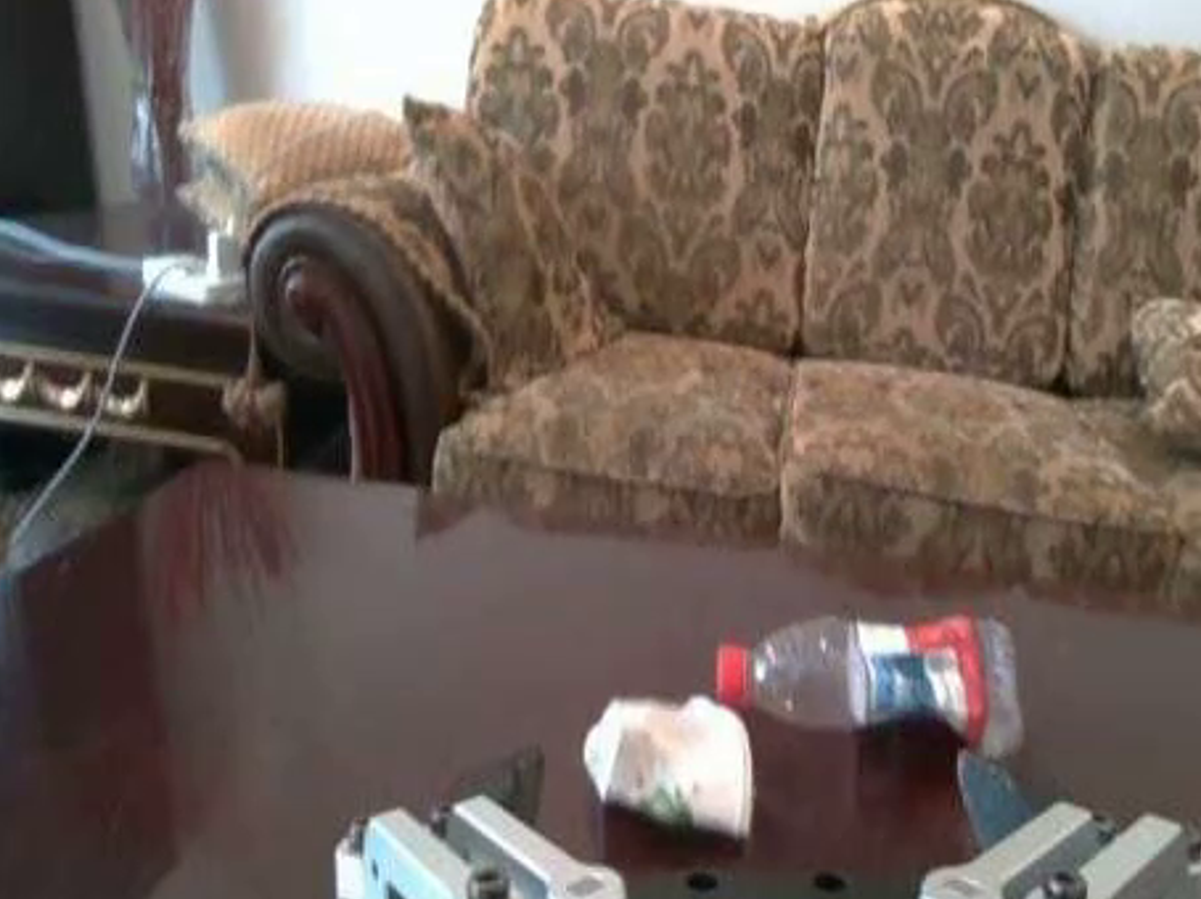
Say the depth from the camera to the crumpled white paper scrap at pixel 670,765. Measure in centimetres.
It's about 53.6 cm away.
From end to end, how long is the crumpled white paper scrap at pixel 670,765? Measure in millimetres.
It comes to about 107 mm.
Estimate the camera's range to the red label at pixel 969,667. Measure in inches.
About 24.9 in from the camera.
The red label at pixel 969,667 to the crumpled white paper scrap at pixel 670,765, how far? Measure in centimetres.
The distance is about 23.9 cm.
